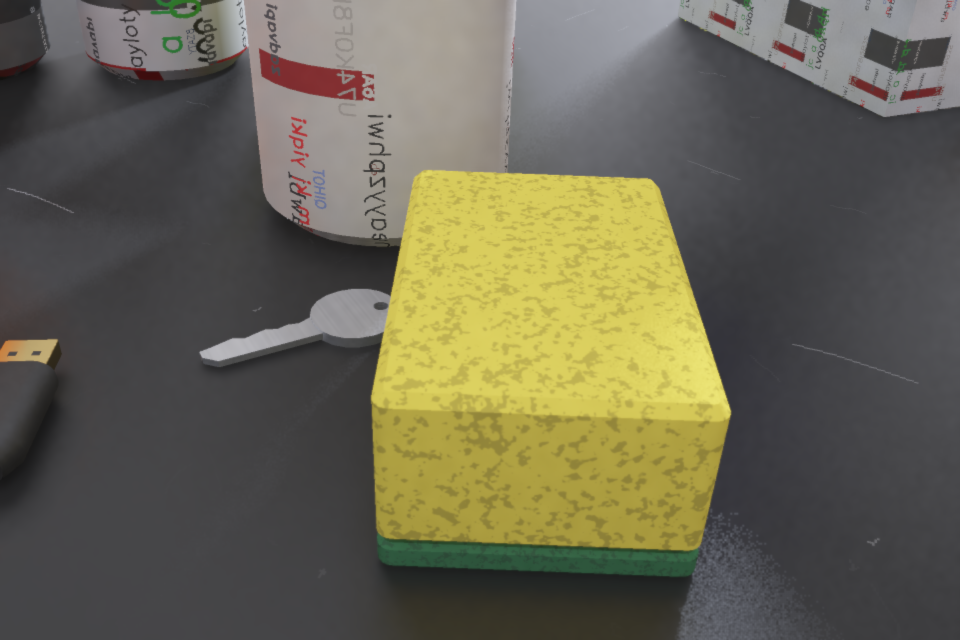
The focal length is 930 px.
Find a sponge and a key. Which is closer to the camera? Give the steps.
Sponge: pixel (543, 381), depth ≈ 15.8 cm
Key: pixel (324, 323), depth ≈ 23.7 cm
Comparison: 15.8 < 23.7
Closer to the camera: sponge
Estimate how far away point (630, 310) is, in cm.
17.7
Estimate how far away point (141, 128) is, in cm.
34.7
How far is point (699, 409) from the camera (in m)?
0.15
